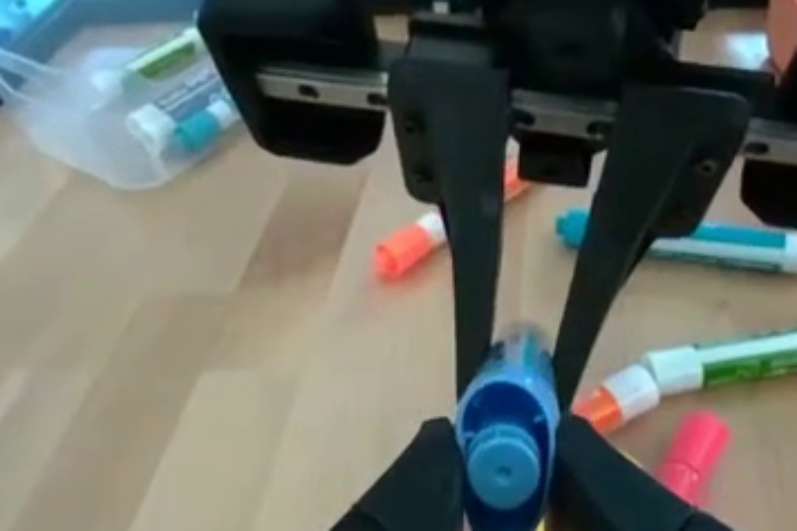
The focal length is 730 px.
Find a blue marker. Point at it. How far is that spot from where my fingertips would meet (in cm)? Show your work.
Where the fingertips would meet: pixel (504, 459), depth: about 11.0 cm
Blue marker: pixel (507, 417), depth: about 9.8 cm
Forward = object depth - fingertip depth = 9.8 - 11.0 = -1.2 cm
Right of the fingertips: about -0.1 cm
Down from the fingertips: about -0.8 cm
Straight-line distance = sqrt(forward^2 + right^2 + down^2) = sqrt((-1.2)^2 + (-0.1)^2 + (-0.8)^2) = 1.4 cm
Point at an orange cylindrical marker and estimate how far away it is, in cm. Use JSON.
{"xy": [417, 238], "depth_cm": 35.1}
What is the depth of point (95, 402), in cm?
31.9
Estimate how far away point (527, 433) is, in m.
0.10
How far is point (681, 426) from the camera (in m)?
0.27
